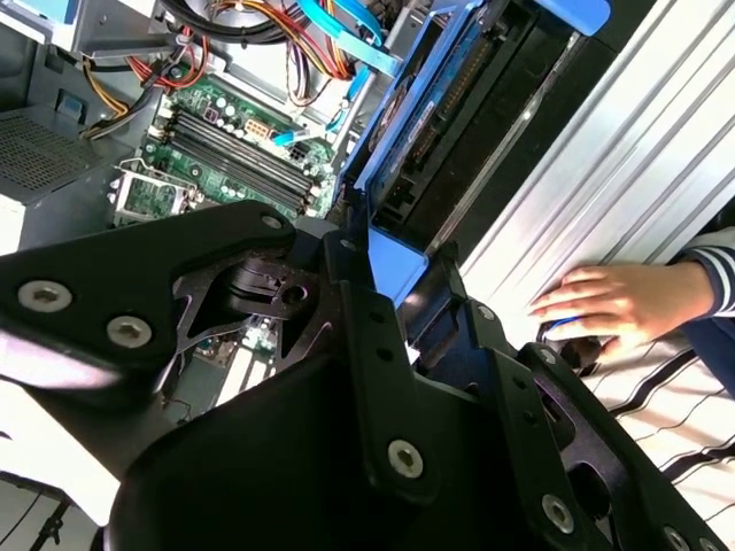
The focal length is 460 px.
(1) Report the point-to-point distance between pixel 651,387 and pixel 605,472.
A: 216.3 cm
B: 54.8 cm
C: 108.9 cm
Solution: B: 54.8 cm
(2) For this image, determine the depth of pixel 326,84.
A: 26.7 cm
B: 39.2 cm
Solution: B: 39.2 cm
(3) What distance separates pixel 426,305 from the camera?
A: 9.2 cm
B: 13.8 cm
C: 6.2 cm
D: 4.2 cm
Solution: B: 13.8 cm
